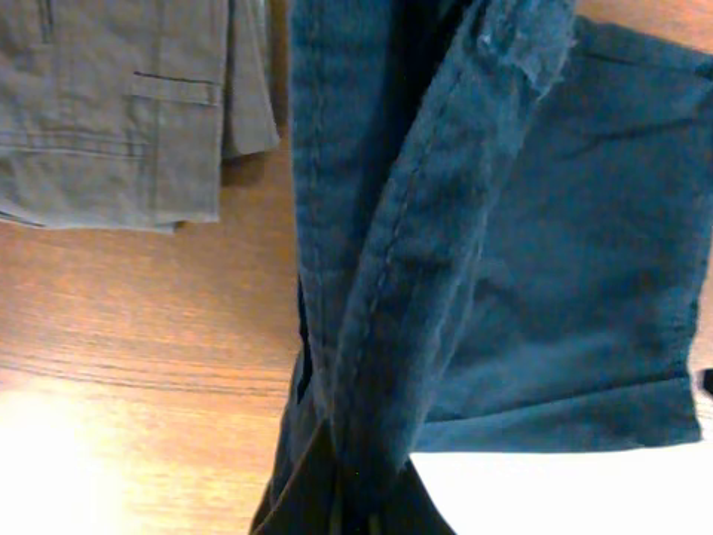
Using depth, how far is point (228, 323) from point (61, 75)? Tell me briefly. 0.176 metres or so.
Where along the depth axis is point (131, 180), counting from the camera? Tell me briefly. Its depth is about 0.273 metres.
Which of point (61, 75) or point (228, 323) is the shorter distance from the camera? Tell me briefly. I'd say point (61, 75).
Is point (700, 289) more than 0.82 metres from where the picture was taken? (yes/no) no
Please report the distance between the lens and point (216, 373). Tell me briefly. Looks like 0.340 metres.
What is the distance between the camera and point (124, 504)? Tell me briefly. 0.348 metres, roughly.
